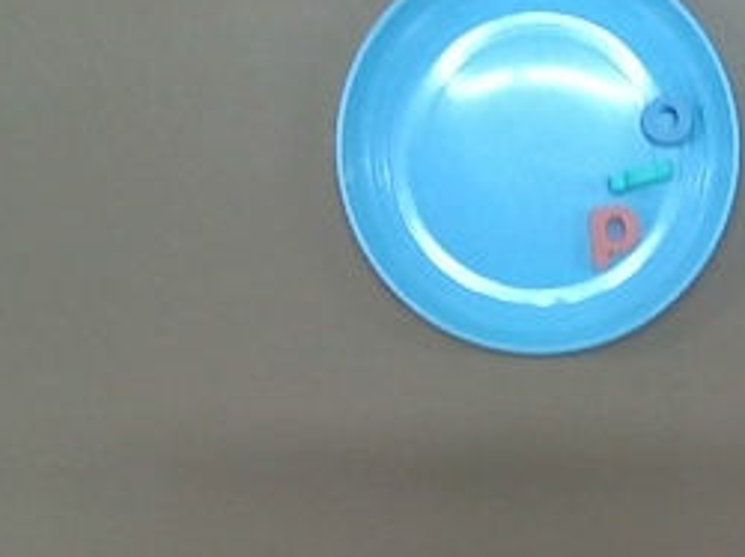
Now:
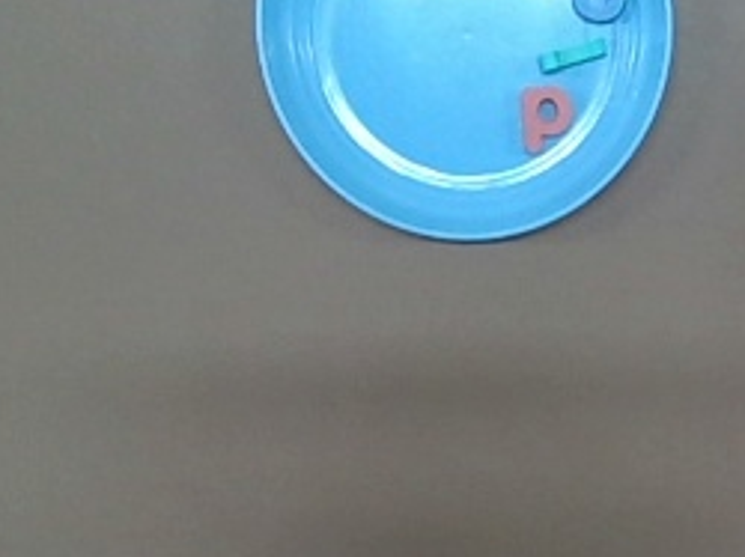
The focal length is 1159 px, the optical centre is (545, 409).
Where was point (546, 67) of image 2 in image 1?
[615, 187]
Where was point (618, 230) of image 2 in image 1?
[681, 345]
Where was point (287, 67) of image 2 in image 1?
[364, 185]
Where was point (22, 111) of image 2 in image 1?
[108, 222]
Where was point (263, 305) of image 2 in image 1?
[331, 412]
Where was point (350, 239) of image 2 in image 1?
[418, 350]
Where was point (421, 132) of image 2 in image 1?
[491, 248]
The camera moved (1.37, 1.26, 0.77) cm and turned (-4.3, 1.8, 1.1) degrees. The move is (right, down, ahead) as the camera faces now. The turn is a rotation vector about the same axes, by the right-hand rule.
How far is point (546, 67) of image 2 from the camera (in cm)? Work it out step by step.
Same point in image 1: (615, 187)
Lens distortion: small
Corrected for the turn = (615, 187) rotated by (4.3, -1.8, -1.1) degrees = (574, 95)
Shift in x = 574 - 546 = 28 px
Pixels from centre = 574 - 545 = 29 px
Depth = (focal length * move right - pixels from centre * move ahead) / shift = (1159 * 1.37 - 29 * 0.77) / 28 = (1587.83 - 22.33) / 28 = 1565.5 / 28 = 55.9 cm
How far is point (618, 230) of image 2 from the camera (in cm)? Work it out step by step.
Same point in image 1: (681, 345)
Lens distortion: small
Corrected for the turn = (681, 345) rotated by (4.3, -1.8, -1.1) degrees = (643, 255)
Shift in x = 643 - 618 = 25 px
Pixels from centre = 643 - 545 = 98 px
Depth = (focal length * move right - pixels from centre * move ahead) / shift = (1159 * 1.37 - 98 * 0.77) / 25 = (1587.83 - 75.46) / 25 = 1512.37 / 25 = 60.5 cm
